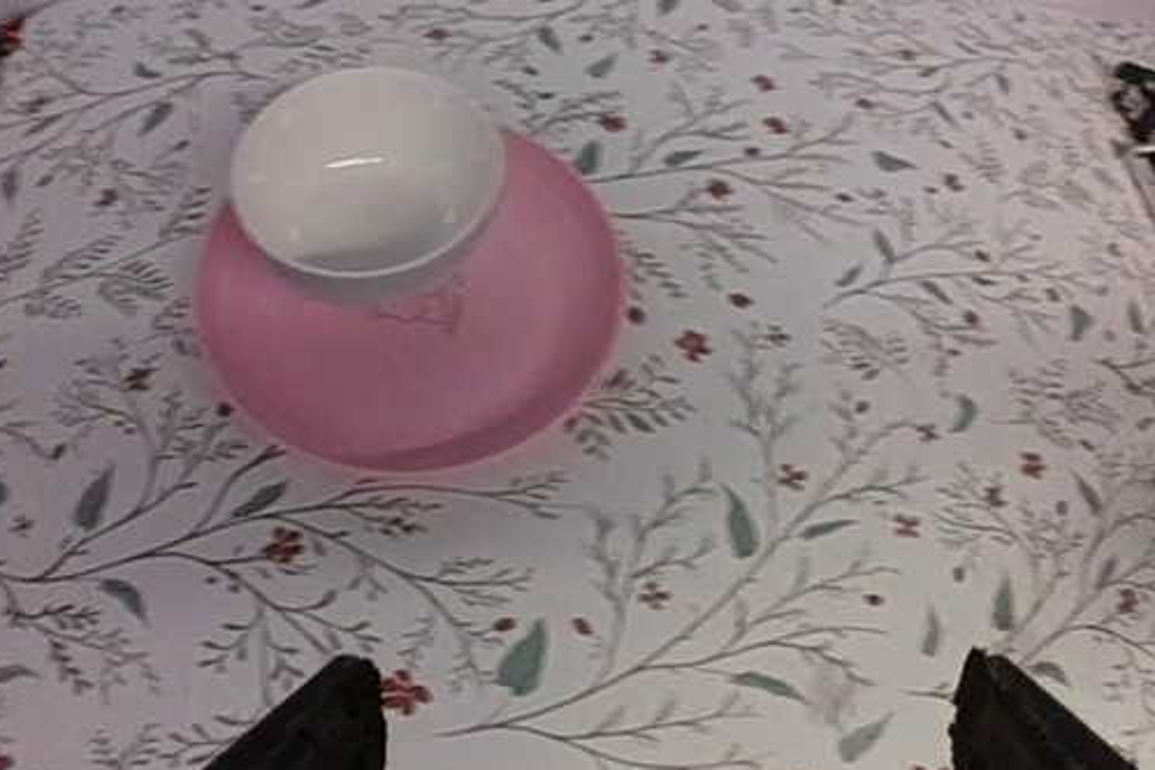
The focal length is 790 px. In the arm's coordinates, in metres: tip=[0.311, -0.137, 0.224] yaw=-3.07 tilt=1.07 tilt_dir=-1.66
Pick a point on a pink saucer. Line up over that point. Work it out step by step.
Pink saucer: at (413, 386)
Where the gripper would land: (506, 750)
Error right in the image ≈ -0.053 m
Error up in the image ≈ 0.148 m
Image right, in the arm's axes = (cos(yaw), sin(yaw)) = (cos(-3.07), sin(-3.07)) = (-0.997, -0.072)
Image up, in the arm's axes = (-sin(yaw), cos(yaw)) = (0.072, -0.997)
Move = error right × image right + error up × image up = -0.053 × (-0.997, -0.072) + 0.148 × (0.072, -0.997) = (0.063, -0.144) m
Goal = tip + move = (0.311, -0.137) + (0.063, -0.144) = (0.374, -0.281) m
Length of the move = √(0.063² + (-0.144)²) = 0.157 m
Already lined up (within 0.02 m)? 0.157 ≥ 0.02, so no
